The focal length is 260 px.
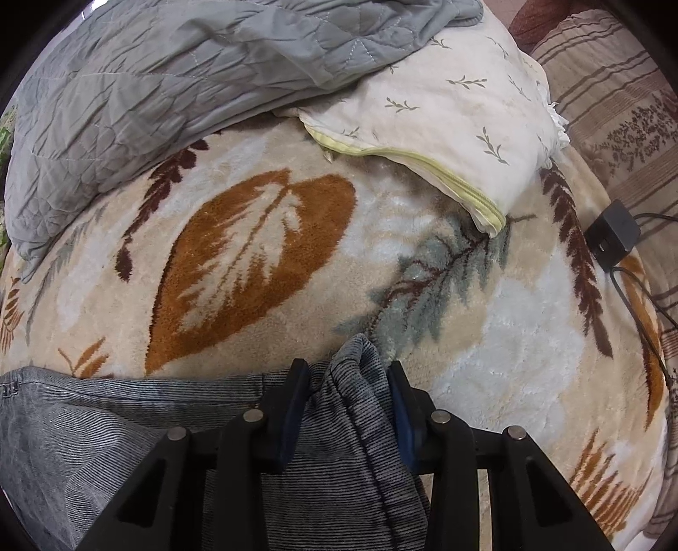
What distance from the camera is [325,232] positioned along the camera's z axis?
15.8 centimetres

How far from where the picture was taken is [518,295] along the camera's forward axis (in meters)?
0.13

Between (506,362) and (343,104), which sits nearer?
(506,362)

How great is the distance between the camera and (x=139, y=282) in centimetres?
15.0

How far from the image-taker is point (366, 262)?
0.479 feet

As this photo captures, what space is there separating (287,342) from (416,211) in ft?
0.36

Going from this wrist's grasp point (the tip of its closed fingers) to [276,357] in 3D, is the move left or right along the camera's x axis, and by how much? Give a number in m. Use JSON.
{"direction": "left", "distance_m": 0.036}

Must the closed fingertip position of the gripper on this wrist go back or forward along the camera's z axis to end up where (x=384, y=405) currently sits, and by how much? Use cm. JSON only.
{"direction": "back", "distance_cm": 3.3}

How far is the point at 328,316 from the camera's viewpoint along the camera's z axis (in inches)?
5.43

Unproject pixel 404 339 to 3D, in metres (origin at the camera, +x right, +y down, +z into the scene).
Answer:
(0.029, 0.019, 0.120)

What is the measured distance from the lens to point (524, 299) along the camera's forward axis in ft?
0.43

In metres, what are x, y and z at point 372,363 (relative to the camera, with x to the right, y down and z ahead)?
(0.012, 0.027, 0.107)

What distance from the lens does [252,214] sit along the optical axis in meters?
0.17

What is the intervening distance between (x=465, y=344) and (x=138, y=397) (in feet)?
0.64

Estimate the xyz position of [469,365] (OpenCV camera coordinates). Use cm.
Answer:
(6.5, 3.5, 12.0)

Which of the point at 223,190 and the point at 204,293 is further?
the point at 223,190

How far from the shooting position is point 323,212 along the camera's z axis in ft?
0.54

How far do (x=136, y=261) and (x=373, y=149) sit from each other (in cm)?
19.7

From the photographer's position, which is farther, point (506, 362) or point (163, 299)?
point (163, 299)

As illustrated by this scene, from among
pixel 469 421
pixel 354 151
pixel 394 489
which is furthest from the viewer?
pixel 354 151

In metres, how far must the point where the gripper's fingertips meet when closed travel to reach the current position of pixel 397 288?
0.05

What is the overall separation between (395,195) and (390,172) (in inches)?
0.87

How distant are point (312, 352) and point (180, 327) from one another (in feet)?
0.28

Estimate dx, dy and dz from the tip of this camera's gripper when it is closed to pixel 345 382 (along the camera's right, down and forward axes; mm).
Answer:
(0, -3, -27)

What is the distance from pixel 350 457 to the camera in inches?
3.28

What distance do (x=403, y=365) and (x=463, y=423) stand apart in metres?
0.05

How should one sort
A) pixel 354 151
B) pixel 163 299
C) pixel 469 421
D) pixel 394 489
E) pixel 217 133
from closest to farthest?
pixel 394 489
pixel 469 421
pixel 163 299
pixel 354 151
pixel 217 133
